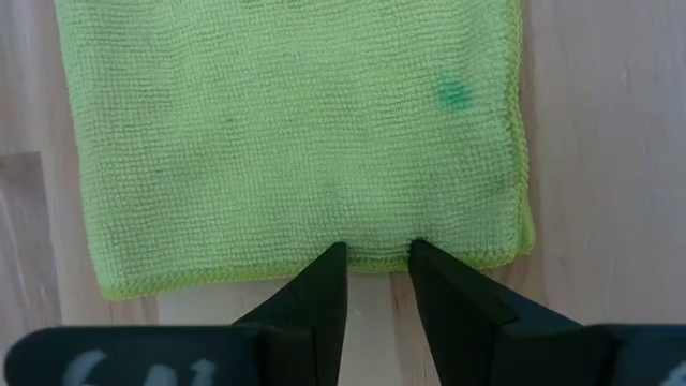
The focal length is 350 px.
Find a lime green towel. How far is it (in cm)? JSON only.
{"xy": [298, 124], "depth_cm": 10.7}
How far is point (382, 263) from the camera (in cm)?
10.6
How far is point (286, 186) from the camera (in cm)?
10.8
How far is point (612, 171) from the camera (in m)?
0.095
